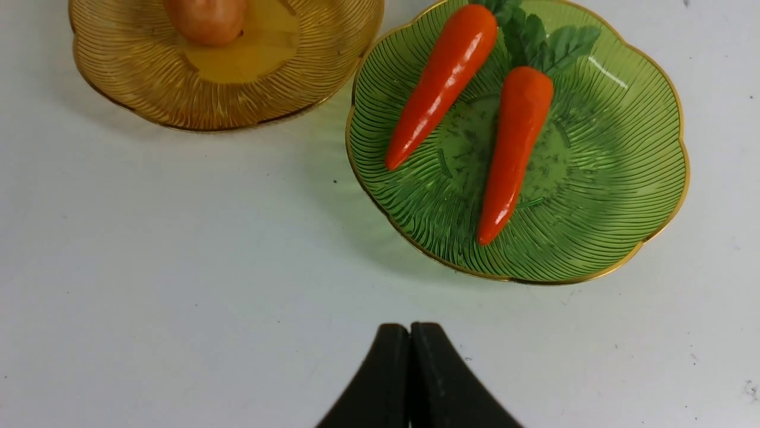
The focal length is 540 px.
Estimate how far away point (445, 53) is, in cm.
41.7
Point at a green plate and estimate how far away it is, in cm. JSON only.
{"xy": [602, 194], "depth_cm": 42.6}
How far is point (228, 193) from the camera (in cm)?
42.2
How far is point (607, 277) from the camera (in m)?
0.41
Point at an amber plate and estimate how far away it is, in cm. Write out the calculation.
Pixel: (241, 85)
Endpoints: (76, 65), (357, 65)
Apparent span = 357 − 76 = 281 px
Physical span ≈ 22.1 cm
Distance from the camera = focal length × physical span ÷ apparent span = 540 × 22.1 ÷ 281 = 42.5 cm
